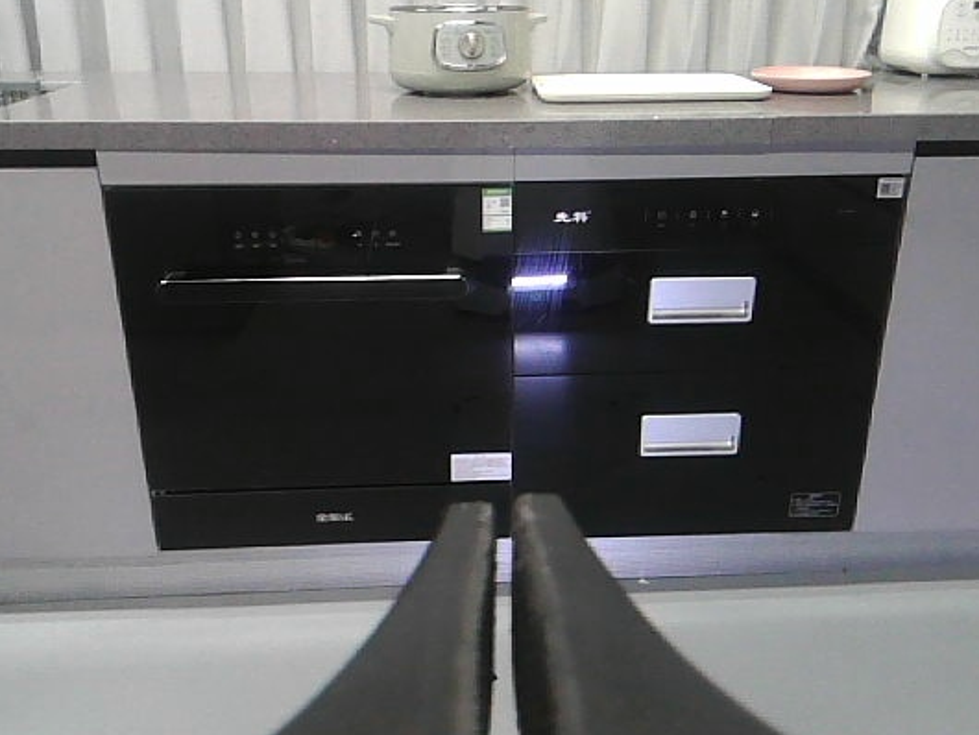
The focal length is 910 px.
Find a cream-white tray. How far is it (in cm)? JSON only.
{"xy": [649, 85], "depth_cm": 155.0}
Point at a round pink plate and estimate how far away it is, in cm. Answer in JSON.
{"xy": [811, 78], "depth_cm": 149.9}
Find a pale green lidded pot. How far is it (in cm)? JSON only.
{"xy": [464, 48], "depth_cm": 145.0}
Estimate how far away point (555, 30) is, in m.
1.858
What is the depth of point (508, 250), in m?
1.371
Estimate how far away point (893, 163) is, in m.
1.349
